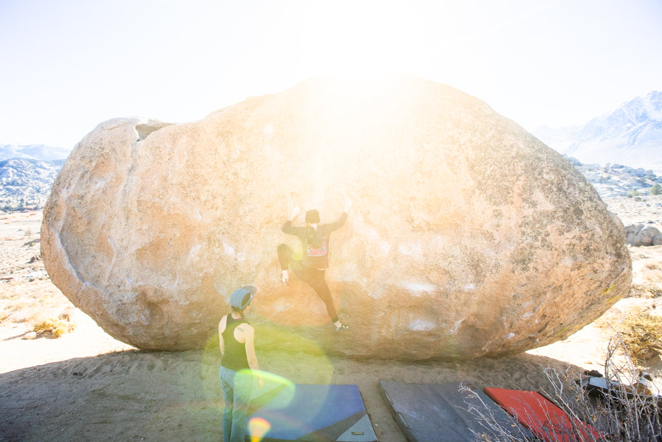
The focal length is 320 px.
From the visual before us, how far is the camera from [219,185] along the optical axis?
4.99m

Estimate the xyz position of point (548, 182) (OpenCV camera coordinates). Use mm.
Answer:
(3092, -542, 4551)

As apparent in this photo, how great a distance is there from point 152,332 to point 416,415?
4.32 m

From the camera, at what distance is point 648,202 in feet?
91.9

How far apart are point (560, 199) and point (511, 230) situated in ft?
2.66

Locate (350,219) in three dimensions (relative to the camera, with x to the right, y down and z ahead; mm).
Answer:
(293, -19, 4762)

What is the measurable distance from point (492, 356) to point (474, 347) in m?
0.82

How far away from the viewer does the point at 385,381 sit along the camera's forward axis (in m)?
4.95

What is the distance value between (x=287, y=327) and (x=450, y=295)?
2.60 m

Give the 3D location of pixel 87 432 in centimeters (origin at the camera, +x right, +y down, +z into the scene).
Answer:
(-308, 267, 405)

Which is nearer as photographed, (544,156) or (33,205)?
(544,156)

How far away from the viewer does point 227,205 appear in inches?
194

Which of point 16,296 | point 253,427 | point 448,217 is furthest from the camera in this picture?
point 16,296

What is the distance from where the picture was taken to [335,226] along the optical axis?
4.48 m

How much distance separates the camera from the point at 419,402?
4.54 meters

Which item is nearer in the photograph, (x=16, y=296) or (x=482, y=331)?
(x=482, y=331)

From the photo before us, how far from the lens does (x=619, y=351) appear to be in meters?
6.71

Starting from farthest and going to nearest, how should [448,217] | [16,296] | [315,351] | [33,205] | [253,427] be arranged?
1. [33,205]
2. [16,296]
3. [315,351]
4. [448,217]
5. [253,427]

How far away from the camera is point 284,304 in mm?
5059

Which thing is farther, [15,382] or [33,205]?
[33,205]

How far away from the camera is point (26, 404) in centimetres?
450

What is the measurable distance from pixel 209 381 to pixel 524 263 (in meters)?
5.07

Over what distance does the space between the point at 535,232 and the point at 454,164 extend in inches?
57.0
